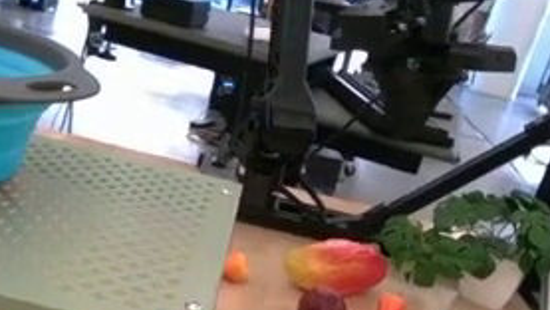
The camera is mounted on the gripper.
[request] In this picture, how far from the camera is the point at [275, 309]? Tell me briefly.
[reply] The point at [275, 309] lies at roughly 633 millimetres from the camera.
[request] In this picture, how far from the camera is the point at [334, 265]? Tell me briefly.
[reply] The point at [334, 265] lies at roughly 676 millimetres from the camera.
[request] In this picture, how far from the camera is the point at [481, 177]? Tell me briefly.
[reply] The point at [481, 177] lies at roughly 889 millimetres from the camera.
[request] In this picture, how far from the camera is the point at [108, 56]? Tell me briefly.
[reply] The point at [108, 56] lies at roughly 1331 millimetres from the camera.
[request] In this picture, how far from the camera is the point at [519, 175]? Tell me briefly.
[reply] The point at [519, 175] lies at roughly 833 millimetres from the camera.
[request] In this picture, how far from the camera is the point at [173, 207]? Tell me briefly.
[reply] The point at [173, 207] lies at roughly 421 millimetres from the camera.
